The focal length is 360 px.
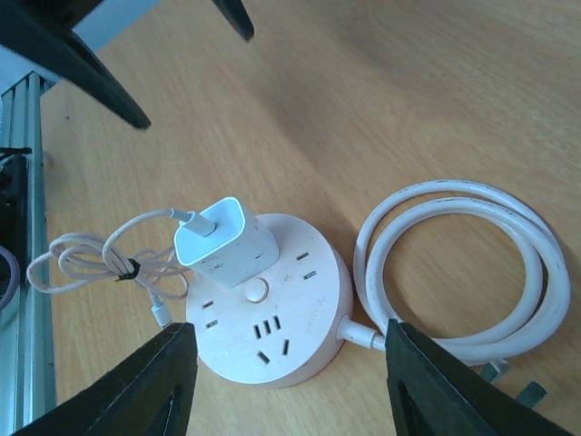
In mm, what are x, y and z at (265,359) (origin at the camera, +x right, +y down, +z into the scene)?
(-12, 76, 188)

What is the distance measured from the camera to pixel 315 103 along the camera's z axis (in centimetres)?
29.6

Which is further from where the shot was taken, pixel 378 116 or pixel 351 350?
pixel 378 116

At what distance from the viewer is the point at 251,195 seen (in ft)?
0.918

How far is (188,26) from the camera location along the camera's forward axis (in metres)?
0.443

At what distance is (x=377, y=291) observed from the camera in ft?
0.630

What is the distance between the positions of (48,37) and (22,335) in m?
0.284

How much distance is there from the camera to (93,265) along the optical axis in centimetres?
18.4

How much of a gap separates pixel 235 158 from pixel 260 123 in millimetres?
39

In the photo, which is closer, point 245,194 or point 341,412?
point 341,412

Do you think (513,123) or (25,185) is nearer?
(513,123)

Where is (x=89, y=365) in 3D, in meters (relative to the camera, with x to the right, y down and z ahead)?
(-0.152, 0.115, 0.270)

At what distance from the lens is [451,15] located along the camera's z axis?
279mm

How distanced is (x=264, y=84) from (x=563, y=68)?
227 mm

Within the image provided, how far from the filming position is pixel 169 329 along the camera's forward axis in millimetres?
85

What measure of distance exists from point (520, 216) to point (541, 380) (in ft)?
0.255

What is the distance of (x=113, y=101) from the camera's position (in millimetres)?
169

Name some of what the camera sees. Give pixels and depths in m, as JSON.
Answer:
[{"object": "plug", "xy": [222, 241], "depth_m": 0.180}]
